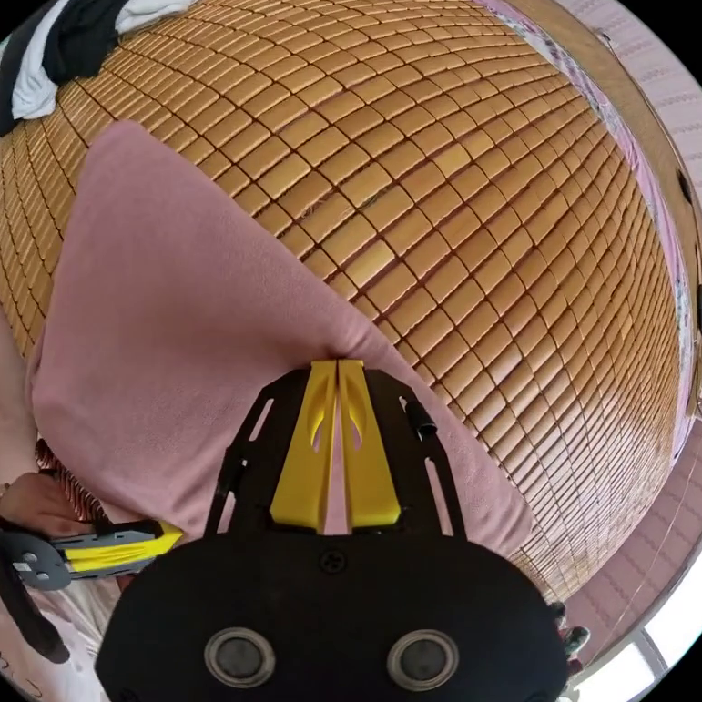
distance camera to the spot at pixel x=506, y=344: 203mm
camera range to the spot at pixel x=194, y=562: 37mm
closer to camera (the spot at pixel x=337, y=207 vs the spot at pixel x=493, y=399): The spot at pixel x=337, y=207
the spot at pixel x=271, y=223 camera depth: 165mm
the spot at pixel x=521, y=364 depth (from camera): 207mm
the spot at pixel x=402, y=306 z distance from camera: 187mm
